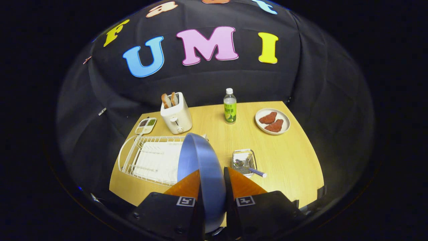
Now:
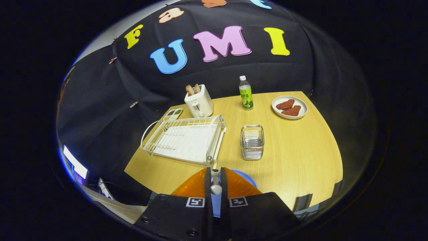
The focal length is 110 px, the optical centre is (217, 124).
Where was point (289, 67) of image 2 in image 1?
[273, 76]
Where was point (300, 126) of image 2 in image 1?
[283, 141]
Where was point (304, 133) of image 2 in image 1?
[287, 149]
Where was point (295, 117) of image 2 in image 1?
[279, 132]
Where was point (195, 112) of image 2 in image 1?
[173, 127]
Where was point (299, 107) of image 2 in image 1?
[281, 121]
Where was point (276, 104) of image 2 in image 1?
[259, 118]
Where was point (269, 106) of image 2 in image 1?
[251, 120]
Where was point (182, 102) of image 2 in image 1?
[156, 110]
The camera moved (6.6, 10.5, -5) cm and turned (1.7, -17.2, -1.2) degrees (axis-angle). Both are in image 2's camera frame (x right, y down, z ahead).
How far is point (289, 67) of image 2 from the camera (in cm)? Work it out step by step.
Same point in image 1: (273, 76)
Lens distortion: too large to triangulate
Depth by eye ≈ 56.5 cm
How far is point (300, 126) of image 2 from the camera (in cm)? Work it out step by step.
Same point in image 1: (283, 141)
Lens distortion: too large to triangulate
Depth by eye ≈ 37.9 cm
